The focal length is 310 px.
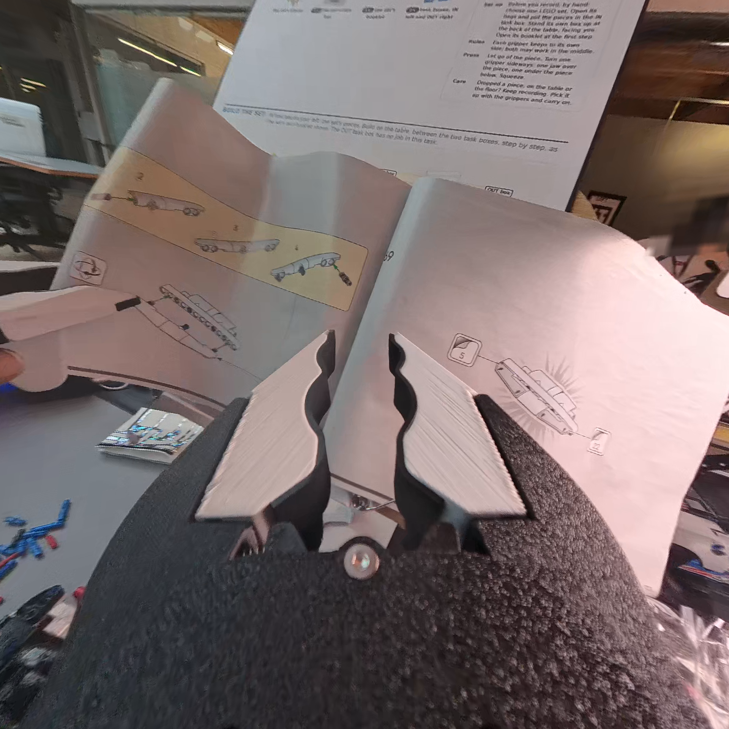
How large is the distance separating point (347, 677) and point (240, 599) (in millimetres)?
19

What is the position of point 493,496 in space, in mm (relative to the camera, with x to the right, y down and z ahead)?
(28, 29, 66)

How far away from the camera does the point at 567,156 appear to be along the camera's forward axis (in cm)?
17.3

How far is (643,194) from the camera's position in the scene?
8.667 ft

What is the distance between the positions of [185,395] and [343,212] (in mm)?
175

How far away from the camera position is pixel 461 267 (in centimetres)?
17.1

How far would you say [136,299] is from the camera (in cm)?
20.1

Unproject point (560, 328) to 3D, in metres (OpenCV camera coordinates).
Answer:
(0.111, -0.020, 0.173)

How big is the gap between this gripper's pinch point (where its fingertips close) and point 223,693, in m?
0.128

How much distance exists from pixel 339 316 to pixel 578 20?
0.223 meters

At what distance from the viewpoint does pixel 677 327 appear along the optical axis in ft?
0.584

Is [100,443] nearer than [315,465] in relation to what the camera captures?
No

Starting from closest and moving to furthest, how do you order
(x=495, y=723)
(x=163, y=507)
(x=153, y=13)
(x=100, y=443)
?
(x=495, y=723)
(x=163, y=507)
(x=100, y=443)
(x=153, y=13)

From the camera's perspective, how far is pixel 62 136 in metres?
4.343

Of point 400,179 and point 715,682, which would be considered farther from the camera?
point 715,682

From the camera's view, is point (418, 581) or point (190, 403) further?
point (190, 403)

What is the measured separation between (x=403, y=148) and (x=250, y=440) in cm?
21.1

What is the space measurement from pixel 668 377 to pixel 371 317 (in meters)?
0.179

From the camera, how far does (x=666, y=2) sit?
212.3 centimetres

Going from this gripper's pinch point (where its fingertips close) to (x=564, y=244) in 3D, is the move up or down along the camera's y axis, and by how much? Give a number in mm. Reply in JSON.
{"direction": "up", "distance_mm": 50}

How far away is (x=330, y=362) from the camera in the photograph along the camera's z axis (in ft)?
0.402

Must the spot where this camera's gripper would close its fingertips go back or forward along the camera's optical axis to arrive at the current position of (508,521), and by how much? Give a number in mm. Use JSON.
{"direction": "back", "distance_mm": 91}

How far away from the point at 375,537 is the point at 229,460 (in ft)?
1.043

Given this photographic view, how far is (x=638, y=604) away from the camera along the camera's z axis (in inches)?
1.97

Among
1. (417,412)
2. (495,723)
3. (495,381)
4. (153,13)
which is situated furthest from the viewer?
(153,13)

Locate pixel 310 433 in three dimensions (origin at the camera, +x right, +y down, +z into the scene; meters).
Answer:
(-0.014, 0.018, 0.081)

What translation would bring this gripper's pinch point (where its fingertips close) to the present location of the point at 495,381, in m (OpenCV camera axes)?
(0.076, 0.024, 0.025)
